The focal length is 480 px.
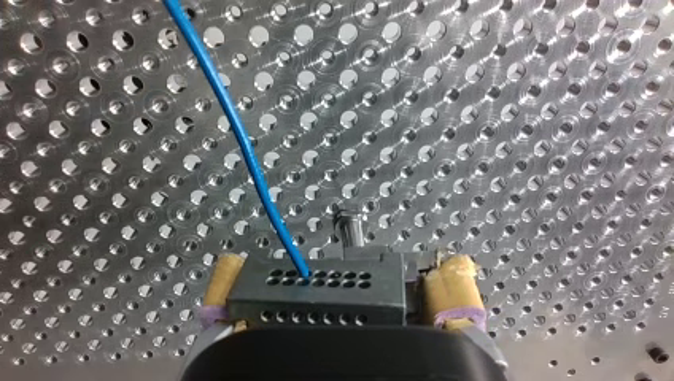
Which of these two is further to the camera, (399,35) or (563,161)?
(563,161)

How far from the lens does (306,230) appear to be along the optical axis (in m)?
0.27

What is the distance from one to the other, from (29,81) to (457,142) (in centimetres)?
20.5

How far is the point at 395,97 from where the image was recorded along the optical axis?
0.23 m

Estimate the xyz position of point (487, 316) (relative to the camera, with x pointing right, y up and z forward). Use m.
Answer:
(0.094, -0.071, 0.304)

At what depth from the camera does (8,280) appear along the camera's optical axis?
271mm

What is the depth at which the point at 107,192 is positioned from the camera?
24.8 cm

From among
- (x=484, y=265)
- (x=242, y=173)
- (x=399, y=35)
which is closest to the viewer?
(x=399, y=35)

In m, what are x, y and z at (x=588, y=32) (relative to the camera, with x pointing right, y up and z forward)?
(0.115, 0.079, 0.221)

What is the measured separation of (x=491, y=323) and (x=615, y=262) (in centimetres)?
8.2

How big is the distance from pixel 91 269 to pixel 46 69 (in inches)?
4.39

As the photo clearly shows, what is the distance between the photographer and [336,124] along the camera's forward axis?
0.777 feet

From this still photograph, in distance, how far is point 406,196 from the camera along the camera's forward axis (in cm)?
25.8

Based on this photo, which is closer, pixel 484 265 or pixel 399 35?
pixel 399 35

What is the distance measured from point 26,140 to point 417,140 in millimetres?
192

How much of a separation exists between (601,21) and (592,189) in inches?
3.50

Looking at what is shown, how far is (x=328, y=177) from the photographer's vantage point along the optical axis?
25.0 centimetres

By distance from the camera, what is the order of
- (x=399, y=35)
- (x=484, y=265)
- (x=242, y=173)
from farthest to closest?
(x=484, y=265), (x=242, y=173), (x=399, y=35)

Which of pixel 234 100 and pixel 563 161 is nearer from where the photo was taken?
pixel 234 100

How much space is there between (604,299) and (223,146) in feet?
0.81

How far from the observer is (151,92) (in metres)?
0.23

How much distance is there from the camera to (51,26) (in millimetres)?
209

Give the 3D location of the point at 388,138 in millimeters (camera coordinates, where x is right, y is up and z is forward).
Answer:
(25, 33, 241)
